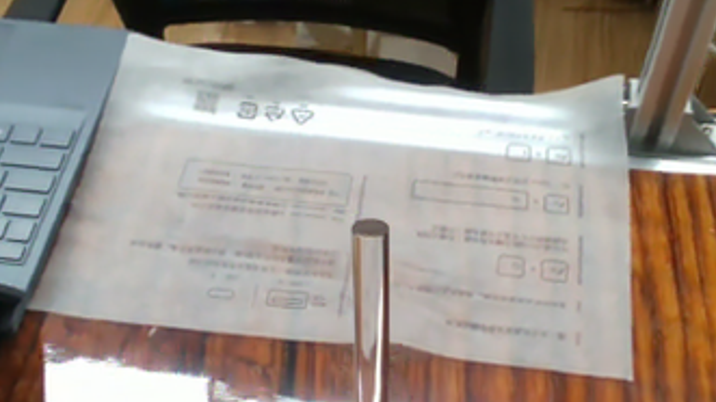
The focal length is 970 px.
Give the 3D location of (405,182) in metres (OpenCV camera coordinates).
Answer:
(0.030, -0.012, 0.618)

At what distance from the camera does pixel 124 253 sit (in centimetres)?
58.5

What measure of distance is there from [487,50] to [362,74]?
1.325 feet

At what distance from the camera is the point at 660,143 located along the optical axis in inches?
24.82

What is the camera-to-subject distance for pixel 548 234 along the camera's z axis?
0.590m

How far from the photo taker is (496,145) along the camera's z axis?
2.093 ft

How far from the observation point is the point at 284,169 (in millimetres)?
627

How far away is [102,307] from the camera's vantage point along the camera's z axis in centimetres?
56.0

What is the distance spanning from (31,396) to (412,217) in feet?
0.788

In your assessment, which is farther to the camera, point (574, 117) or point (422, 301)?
point (574, 117)

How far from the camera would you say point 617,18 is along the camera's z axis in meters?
1.963

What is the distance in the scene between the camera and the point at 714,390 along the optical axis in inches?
20.41

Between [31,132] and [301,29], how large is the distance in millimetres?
1095

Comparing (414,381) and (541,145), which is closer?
(414,381)

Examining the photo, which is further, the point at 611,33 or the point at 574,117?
the point at 611,33

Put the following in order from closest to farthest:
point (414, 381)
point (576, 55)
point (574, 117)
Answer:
point (414, 381)
point (574, 117)
point (576, 55)

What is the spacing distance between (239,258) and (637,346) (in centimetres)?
23.5

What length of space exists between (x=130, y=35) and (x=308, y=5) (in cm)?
65.1

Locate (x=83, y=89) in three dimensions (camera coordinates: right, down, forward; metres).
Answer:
(-0.179, -0.072, 0.652)

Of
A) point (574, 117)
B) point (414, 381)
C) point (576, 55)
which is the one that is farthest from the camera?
point (576, 55)

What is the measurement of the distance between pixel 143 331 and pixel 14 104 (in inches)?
7.52

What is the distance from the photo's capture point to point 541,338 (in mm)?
542

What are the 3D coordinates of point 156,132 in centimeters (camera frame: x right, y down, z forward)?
(-13.1, -4.4, 64.8)
